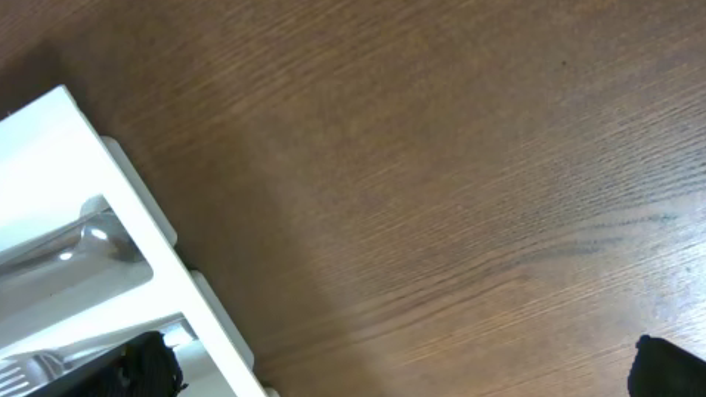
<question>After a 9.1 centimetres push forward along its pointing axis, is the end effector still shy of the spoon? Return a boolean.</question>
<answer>true</answer>
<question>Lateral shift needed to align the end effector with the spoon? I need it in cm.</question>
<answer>That's 22.2 centimetres to the left.</answer>
